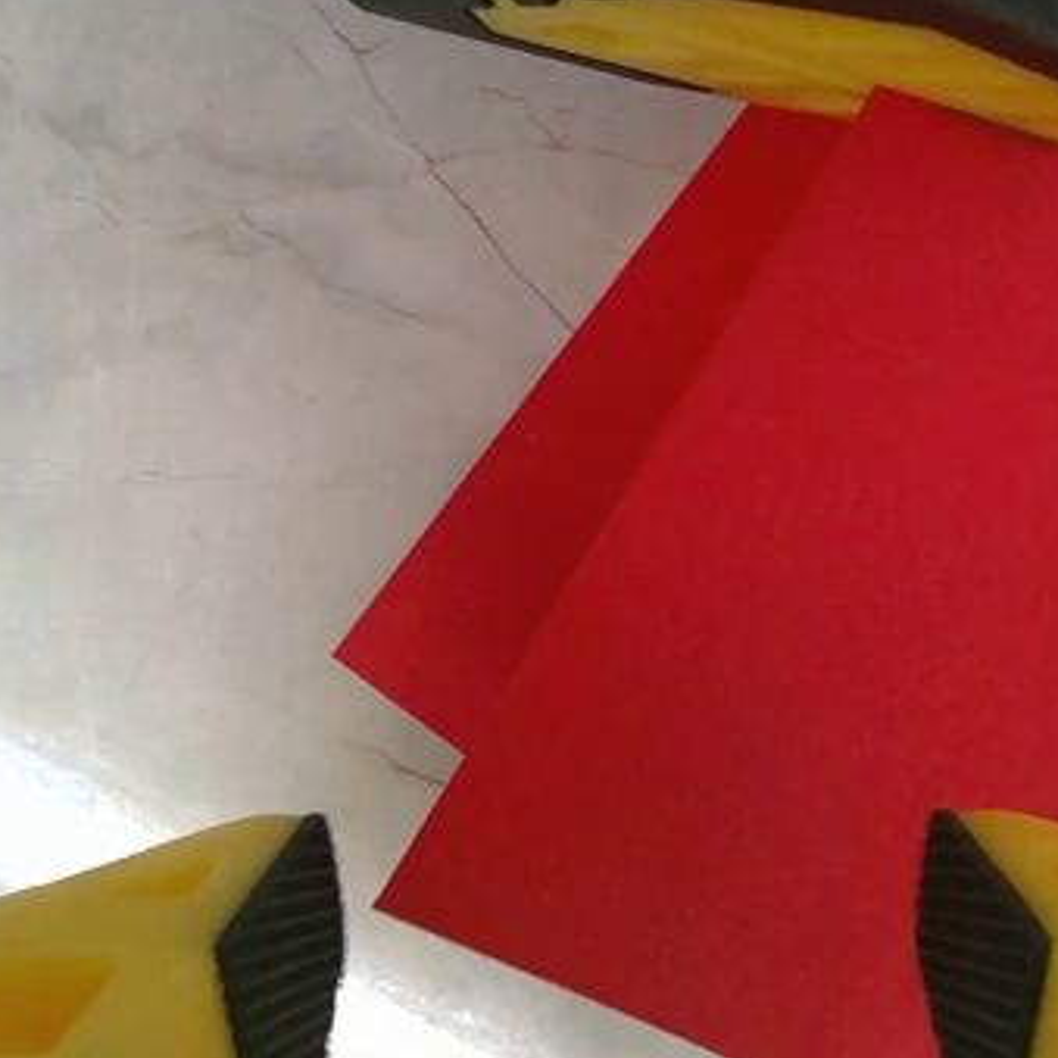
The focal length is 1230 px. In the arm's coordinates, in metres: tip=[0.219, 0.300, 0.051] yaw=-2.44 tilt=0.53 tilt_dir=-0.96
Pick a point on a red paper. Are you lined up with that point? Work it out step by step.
Red paper: at (441, 644)
Going straight down, the gripper lands at: (612, 775)
Offset right in the picture ≈ -0.017 m
Offset up in the picture ≈ 0.013 m
Picture right, in the arm's axes = (cos(yaw), sin(yaw)) = (cos(-2.44), sin(-2.44)) = (-0.764, -0.645)
Picture up, in the arm's axes = (-sin(yaw), cos(yaw)) = (0.645, -0.764)
Move = offset right × picture right + offset up × picture up = -0.017 × (-0.764, -0.645) + 0.013 × (0.645, -0.764) = (0.021, 0.001) m
New position = tip + move = (0.219, 0.300) + (0.021, 0.001) = (0.240, 0.301) m
Length of the move = √(0.021² + 0.001²) = 0.021 m
Lined up (within 0.02 m)? 0.021 ≥ 0.02, so no
